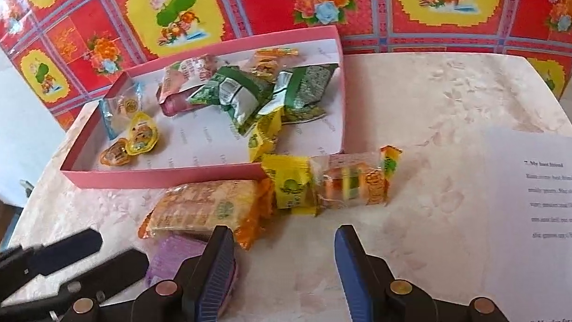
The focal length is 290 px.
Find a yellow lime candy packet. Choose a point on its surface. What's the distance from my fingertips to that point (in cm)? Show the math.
Where the fingertips would meet: at (288, 237), depth ≈ 12.9 cm
Yellow lime candy packet: at (289, 172), depth ≈ 16.2 cm
Forward = object depth - fingertip depth = 16.2 - 12.9 = 3.3 cm
Right of the fingertips ≈ 0.1 cm
Down from the fingertips ≈ -2.9 cm
Total distance = √(forward² + right² + down²) = √(3.3² + 0.1² + (-2.9)²) = 4.4 cm
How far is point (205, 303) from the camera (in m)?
0.07
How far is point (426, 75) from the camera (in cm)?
23.9
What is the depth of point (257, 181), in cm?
17.9
